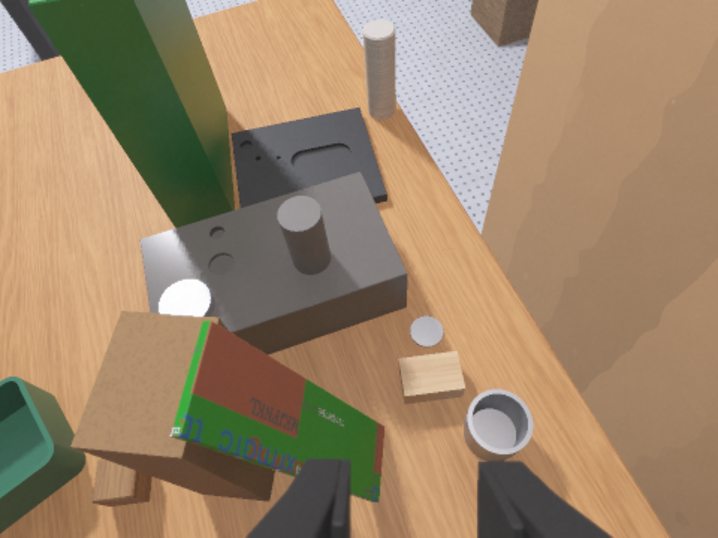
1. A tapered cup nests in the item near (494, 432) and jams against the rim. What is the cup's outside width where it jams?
3.4 cm
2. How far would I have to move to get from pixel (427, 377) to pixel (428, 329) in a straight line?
4.6 cm
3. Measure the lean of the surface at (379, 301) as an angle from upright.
0 deg
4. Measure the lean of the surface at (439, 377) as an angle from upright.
90 deg
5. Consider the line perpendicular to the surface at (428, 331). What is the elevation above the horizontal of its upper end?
90 deg
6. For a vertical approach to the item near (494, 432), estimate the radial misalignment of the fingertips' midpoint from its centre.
8.8 cm
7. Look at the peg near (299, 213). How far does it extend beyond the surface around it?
5.3 cm
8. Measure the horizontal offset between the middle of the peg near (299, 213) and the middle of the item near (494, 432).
16.2 cm
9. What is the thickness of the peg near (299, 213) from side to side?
2.7 cm
